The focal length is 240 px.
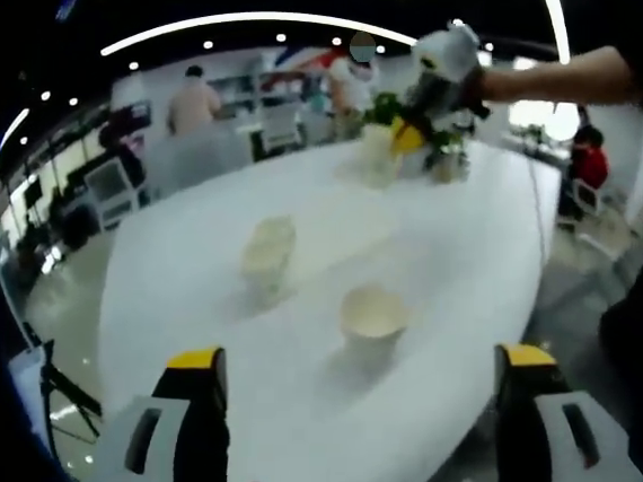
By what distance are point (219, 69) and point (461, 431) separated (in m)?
5.59

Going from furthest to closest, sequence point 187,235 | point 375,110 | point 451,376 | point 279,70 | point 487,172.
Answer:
1. point 279,70
2. point 487,172
3. point 375,110
4. point 187,235
5. point 451,376

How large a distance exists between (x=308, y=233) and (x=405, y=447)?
0.46 m

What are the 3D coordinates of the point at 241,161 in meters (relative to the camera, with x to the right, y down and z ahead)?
(-0.398, -0.383, 1.091)

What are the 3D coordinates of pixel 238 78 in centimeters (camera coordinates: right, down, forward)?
(-185.3, -334.2, 395.8)

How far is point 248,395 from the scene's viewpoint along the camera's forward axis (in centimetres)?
25.1

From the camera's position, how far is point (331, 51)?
4.57m

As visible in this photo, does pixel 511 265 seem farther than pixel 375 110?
No

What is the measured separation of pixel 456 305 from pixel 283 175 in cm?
78.9

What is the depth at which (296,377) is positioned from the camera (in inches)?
10.66

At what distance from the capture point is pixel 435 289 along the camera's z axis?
367 millimetres

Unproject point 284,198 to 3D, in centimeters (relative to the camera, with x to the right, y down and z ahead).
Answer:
(-11.4, -13.1, 73.0)

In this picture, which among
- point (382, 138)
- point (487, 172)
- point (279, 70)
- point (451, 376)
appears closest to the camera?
point (451, 376)

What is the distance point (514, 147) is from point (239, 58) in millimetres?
5252

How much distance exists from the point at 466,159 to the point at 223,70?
507.1cm

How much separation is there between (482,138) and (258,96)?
15.907 ft

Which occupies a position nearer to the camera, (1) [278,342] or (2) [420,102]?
(2) [420,102]

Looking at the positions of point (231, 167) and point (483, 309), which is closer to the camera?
point (483, 309)

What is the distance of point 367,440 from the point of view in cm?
19.2

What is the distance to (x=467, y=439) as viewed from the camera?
16.3 centimetres

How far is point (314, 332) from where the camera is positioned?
1.079 feet

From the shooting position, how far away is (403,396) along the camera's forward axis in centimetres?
23.0

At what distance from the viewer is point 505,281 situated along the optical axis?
0.35 m
